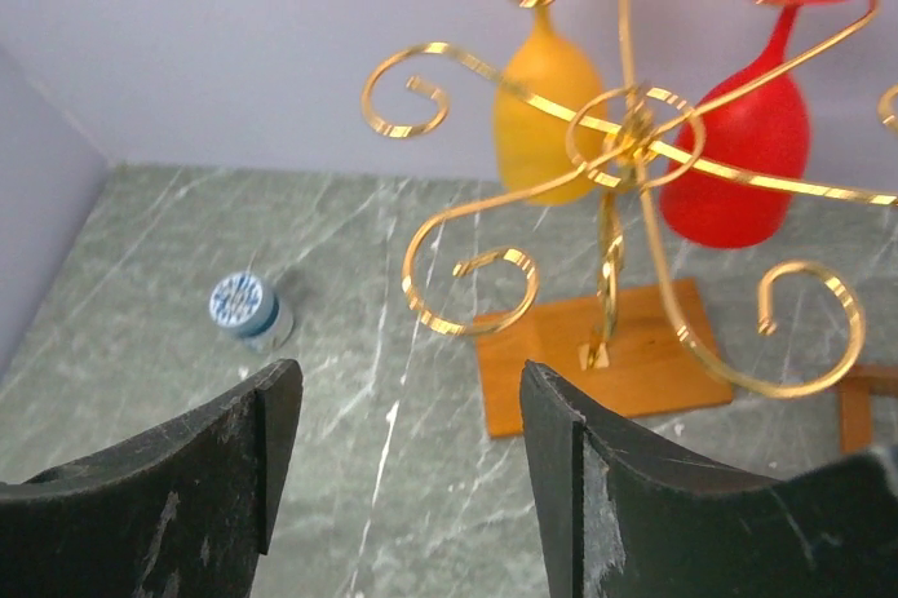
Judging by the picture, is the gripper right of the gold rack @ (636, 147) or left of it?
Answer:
left
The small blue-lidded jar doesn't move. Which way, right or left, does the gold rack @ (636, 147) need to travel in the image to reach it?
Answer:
left
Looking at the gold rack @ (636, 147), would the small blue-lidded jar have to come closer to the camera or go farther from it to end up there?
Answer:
closer
